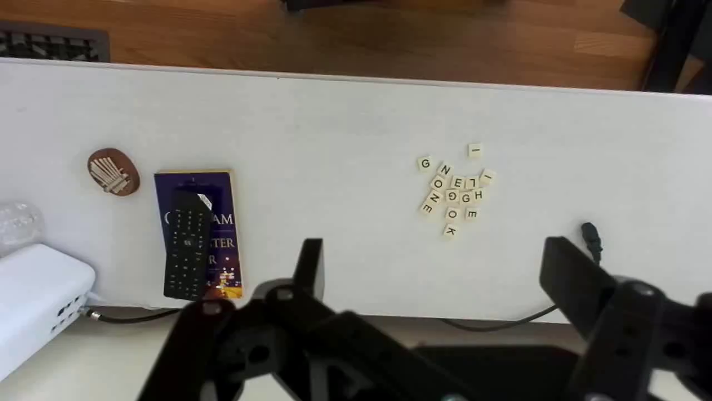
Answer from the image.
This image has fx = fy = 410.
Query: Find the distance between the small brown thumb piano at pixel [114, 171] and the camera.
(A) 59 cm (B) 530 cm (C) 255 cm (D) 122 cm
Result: A
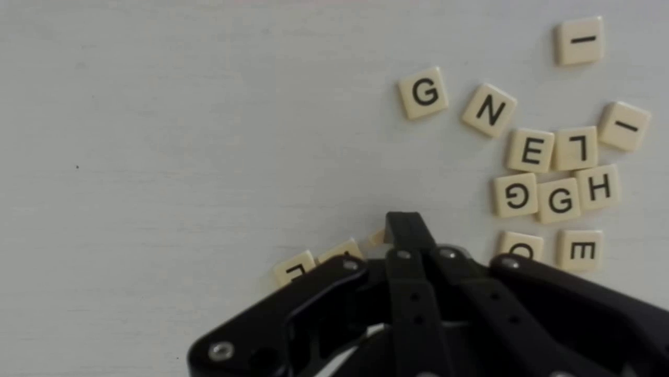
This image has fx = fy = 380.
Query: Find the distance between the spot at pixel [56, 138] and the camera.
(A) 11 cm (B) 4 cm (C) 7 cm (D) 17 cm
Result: D
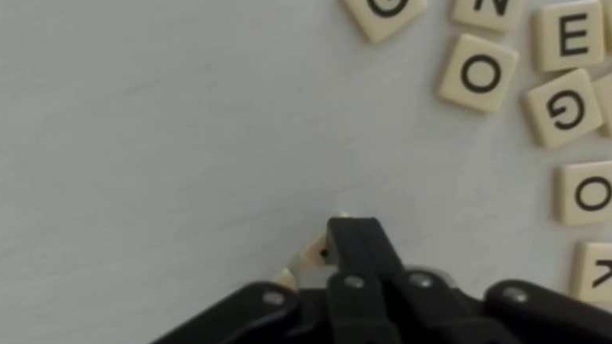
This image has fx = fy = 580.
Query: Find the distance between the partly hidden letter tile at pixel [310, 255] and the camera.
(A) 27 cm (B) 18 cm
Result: B
